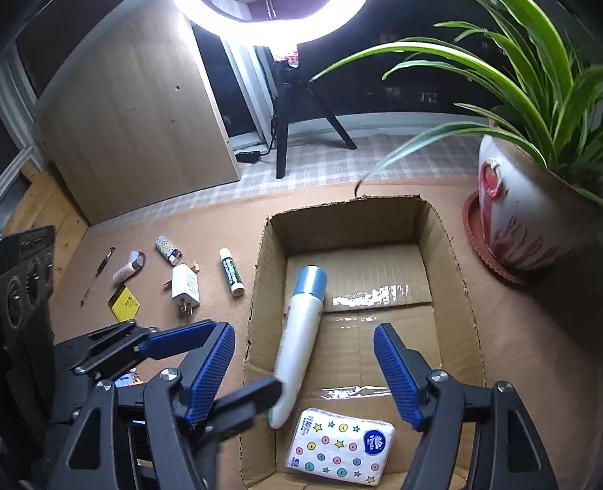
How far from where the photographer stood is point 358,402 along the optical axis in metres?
0.176

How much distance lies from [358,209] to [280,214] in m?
0.080

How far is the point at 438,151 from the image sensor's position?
1.201 feet

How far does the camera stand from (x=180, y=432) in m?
0.045

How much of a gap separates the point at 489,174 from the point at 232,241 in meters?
0.322

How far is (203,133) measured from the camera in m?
0.368

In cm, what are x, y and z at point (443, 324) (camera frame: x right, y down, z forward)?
(12.9, 7.0, 18.5)

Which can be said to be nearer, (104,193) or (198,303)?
(198,303)

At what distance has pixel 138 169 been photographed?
421mm

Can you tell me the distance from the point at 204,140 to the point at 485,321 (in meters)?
0.482

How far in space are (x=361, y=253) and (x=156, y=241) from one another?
0.336 meters

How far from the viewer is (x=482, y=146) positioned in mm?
181

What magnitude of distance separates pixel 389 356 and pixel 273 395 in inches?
2.36

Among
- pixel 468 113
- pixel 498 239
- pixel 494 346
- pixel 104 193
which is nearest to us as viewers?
pixel 494 346

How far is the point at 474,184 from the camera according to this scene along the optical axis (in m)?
0.298

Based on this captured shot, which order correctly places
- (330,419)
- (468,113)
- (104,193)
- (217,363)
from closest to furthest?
1. (217,363)
2. (330,419)
3. (468,113)
4. (104,193)

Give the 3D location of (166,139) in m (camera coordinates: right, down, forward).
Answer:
(-0.252, -0.201, 0.376)

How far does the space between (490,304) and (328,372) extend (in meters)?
0.186

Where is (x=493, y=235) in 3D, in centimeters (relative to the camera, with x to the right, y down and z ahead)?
(20.3, -1.4, 19.9)

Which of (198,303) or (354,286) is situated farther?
(198,303)

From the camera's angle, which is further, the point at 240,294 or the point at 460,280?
the point at 240,294

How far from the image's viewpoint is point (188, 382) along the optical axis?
0.066 m

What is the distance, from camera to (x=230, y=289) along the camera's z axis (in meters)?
0.287
